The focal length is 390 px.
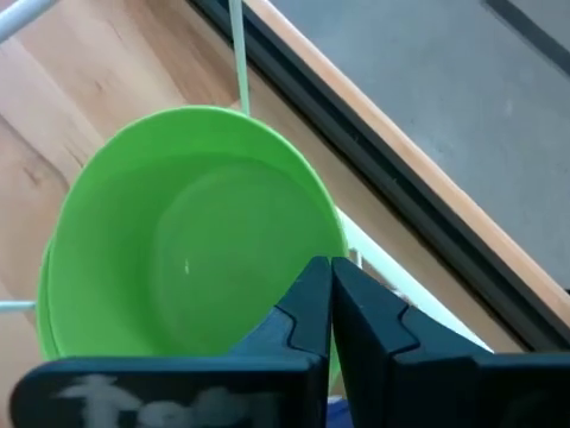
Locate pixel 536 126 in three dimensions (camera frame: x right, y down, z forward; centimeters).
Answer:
(79.6, -27.6, 117.9)

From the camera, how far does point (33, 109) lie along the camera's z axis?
0.233 m

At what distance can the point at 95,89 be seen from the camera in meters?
0.237

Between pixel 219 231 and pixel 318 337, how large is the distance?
0.098m

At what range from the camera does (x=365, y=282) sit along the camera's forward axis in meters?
0.086

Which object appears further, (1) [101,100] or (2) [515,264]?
(1) [101,100]

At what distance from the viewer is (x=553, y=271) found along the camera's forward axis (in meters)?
1.061

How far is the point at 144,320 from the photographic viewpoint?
15.9 centimetres

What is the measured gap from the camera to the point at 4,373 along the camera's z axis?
198 mm

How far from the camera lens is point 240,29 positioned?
9.03 inches

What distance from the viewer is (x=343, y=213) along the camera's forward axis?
203 millimetres

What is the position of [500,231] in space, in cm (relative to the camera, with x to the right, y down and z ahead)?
(12.5, 1.0, 21.8)

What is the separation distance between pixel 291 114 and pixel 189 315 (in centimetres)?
13.2

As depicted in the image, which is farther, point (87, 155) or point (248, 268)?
point (87, 155)

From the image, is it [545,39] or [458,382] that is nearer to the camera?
[458,382]

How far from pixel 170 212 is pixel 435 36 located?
4.454 feet

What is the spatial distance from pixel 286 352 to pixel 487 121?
4.347 feet
